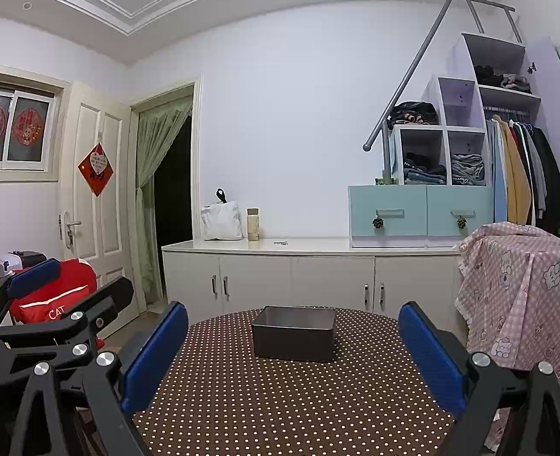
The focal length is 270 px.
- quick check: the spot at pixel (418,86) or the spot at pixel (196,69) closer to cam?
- the spot at pixel (418,86)
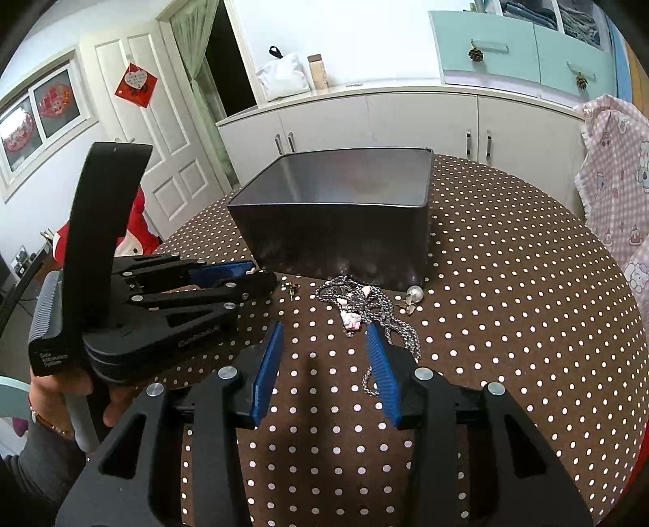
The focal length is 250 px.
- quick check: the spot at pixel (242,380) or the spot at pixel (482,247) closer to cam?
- the spot at pixel (242,380)
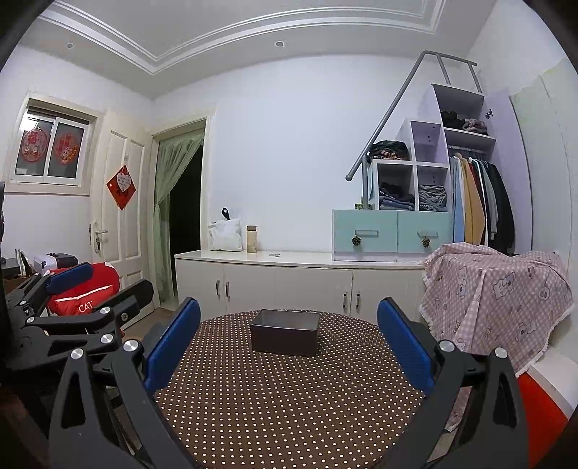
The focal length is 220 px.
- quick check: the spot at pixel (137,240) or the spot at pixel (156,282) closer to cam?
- the spot at pixel (137,240)
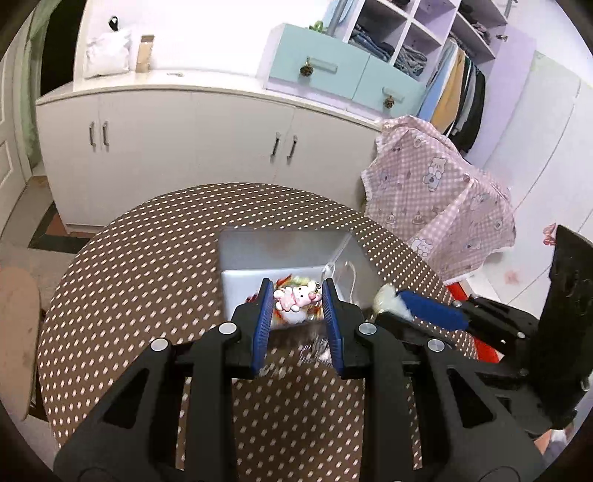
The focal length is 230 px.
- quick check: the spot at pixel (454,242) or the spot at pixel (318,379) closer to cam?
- the spot at pixel (318,379)
